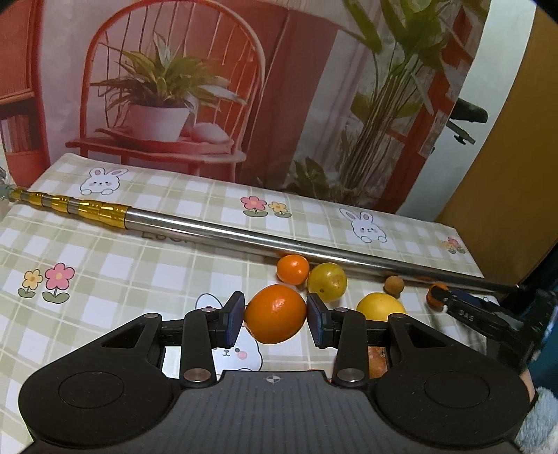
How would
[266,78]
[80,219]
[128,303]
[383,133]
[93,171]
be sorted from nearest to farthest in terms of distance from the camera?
[128,303]
[80,219]
[93,171]
[266,78]
[383,133]

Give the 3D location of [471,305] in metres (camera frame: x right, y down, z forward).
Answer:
(0.249, 0.087, 0.250)

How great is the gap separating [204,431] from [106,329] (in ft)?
0.711

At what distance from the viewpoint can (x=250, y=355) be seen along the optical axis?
224 millimetres

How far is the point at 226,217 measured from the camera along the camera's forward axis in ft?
1.160

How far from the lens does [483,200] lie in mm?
458

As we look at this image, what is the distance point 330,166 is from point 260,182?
0.173 meters

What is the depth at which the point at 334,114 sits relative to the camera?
20.29 inches

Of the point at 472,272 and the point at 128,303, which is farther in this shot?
the point at 472,272

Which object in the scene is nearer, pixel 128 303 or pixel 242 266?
pixel 128 303

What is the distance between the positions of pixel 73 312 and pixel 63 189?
0.717 feet

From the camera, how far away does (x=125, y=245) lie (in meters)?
0.270

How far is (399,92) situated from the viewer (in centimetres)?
47.8

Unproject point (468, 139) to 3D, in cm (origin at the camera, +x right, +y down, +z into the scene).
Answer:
(66.0, -32.8, 65.7)

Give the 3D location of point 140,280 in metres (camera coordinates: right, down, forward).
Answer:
(-0.139, 0.046, 0.246)

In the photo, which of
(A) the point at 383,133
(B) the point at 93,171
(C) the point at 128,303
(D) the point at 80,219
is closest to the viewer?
(C) the point at 128,303

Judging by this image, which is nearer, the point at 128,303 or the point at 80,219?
the point at 128,303

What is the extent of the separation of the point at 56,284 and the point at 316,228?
0.355 metres

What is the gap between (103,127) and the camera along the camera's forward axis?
45.0cm

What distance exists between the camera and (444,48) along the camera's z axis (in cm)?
39.0

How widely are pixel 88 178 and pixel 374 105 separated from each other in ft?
1.915

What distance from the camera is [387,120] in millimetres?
528

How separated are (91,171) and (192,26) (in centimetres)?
31.6
